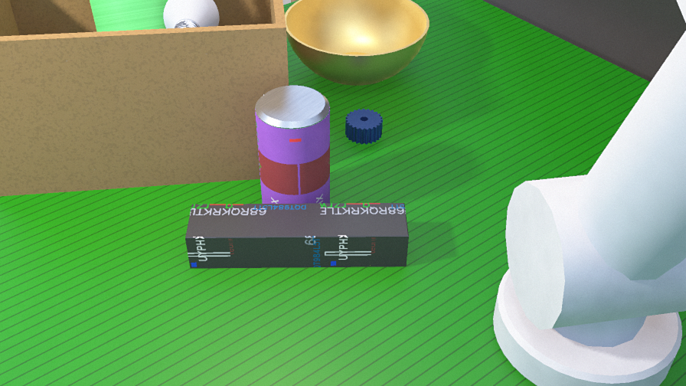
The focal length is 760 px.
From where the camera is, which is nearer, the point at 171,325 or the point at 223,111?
the point at 171,325

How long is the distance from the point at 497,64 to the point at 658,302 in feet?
1.630

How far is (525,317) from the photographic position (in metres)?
0.598

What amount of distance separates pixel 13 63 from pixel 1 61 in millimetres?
10

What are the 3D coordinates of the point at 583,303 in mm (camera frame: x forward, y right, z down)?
(516, 163, 75)

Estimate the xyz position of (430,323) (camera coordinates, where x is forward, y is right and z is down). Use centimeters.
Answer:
(63.7, 7.3, 10.9)

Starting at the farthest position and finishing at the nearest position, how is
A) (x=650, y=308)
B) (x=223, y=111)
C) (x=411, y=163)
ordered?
1. (x=411, y=163)
2. (x=223, y=111)
3. (x=650, y=308)

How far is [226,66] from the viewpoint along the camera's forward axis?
2.279ft

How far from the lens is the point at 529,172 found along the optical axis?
79.5cm

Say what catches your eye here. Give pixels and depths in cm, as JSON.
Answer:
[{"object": "box", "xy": [297, 235], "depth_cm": 66.2}, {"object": "gear", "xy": [364, 126], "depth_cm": 82.2}, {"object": "bowl", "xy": [356, 37], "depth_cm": 98.8}, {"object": "can", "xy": [294, 145], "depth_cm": 66.0}]

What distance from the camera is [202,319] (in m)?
0.638

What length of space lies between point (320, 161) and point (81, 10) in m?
0.359

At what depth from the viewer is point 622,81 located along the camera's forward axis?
93.6 centimetres

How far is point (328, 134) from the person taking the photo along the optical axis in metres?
0.681

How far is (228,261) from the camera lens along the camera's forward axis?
26.69 inches

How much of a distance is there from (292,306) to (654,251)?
0.989 feet

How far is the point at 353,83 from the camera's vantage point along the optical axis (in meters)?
0.892

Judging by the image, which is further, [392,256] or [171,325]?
[392,256]
